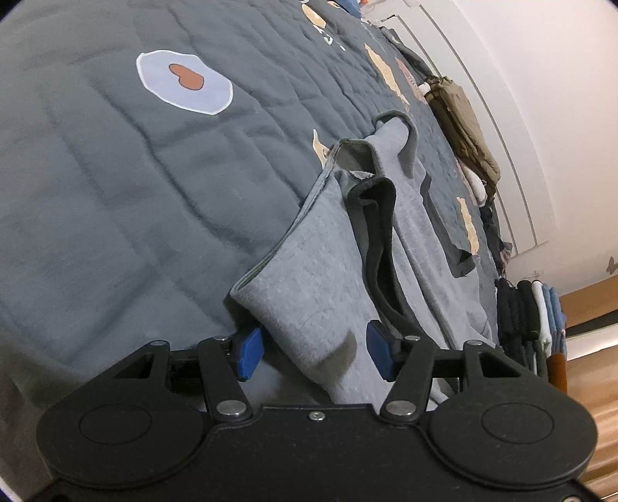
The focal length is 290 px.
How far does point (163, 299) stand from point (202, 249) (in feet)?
0.105

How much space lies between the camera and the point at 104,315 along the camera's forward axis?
0.088m

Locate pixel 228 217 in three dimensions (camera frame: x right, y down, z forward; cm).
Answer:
(-4.7, -1.9, 14.8)

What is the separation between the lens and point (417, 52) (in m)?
1.320

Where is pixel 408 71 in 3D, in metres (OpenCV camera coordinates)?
(0.453, -0.903, 1.166)

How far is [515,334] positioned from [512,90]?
1.428 m

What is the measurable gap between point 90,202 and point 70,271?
30 millimetres

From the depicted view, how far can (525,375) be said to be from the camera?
64 millimetres

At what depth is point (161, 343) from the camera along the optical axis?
94 millimetres

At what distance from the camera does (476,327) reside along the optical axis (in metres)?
0.473

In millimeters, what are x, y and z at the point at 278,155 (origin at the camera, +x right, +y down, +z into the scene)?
(-27, -71, 196)

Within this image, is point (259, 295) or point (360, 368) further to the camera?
point (360, 368)

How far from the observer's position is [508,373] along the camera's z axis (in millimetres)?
71

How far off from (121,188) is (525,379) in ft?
0.542

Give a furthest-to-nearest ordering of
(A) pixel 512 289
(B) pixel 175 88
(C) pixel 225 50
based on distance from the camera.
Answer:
(A) pixel 512 289
(C) pixel 225 50
(B) pixel 175 88

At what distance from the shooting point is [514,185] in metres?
1.490

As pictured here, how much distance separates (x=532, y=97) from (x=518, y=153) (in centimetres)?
38.6

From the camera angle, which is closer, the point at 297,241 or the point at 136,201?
the point at 136,201

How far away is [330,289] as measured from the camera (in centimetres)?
16.6

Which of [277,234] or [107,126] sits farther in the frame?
[277,234]

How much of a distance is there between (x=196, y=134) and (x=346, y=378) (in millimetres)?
161

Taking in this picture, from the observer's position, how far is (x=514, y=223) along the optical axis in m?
1.607

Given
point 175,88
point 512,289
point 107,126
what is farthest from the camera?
point 512,289
